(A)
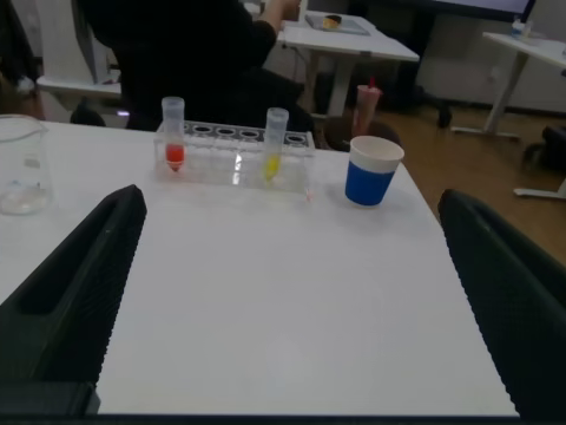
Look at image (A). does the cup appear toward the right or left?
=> right
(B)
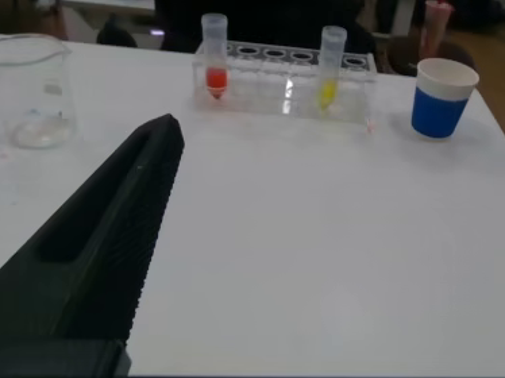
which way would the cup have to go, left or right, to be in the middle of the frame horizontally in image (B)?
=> left
